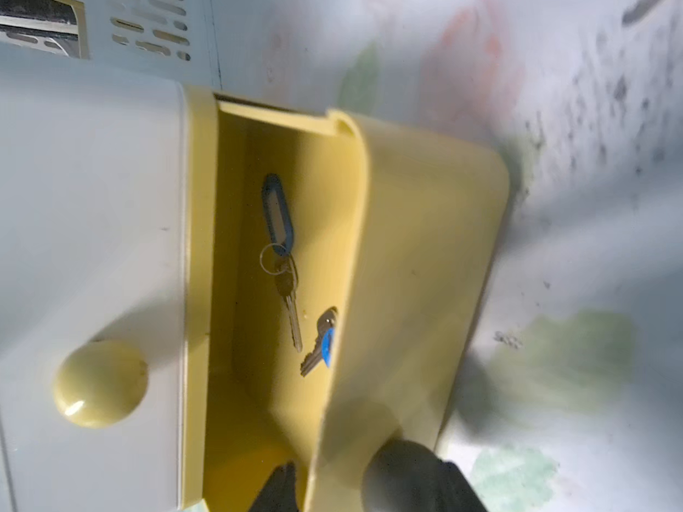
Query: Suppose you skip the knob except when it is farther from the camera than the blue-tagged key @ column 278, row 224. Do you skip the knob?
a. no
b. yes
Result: b
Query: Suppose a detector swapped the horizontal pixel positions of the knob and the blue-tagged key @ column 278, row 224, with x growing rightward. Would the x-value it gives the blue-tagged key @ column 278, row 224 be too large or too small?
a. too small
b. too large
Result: b
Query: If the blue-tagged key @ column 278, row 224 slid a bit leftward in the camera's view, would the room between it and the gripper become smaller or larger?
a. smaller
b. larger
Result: b
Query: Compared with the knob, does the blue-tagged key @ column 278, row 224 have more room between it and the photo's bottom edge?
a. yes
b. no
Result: a
